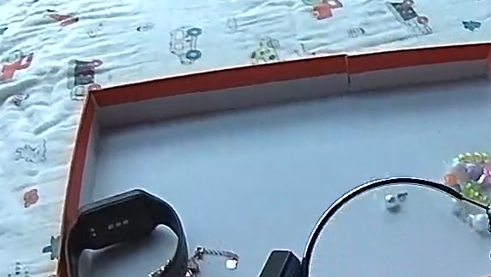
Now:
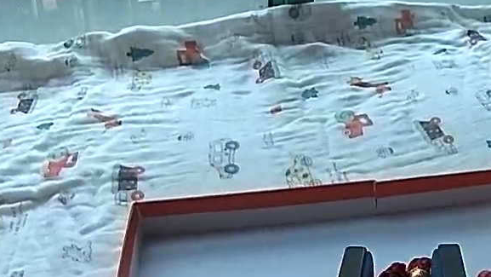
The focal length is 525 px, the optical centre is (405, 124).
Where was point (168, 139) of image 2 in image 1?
[126, 31]
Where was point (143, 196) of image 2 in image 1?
[100, 86]
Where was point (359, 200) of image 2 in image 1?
[331, 76]
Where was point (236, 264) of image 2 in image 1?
[200, 149]
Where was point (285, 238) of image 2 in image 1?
[251, 119]
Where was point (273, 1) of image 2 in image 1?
out of view
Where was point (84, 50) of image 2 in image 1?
out of view
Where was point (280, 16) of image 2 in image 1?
out of view
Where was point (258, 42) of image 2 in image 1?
out of view
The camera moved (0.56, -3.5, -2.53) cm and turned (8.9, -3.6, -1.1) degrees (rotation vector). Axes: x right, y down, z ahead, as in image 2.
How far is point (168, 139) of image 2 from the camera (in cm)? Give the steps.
Same point in image 1: (126, 31)
Lens distortion: too large to triangulate
Estimated depth ≈ 45.9 cm
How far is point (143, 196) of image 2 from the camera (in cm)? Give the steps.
Same point in image 1: (100, 86)
Lens distortion: too large to triangulate
Estimated depth ≈ 39.7 cm
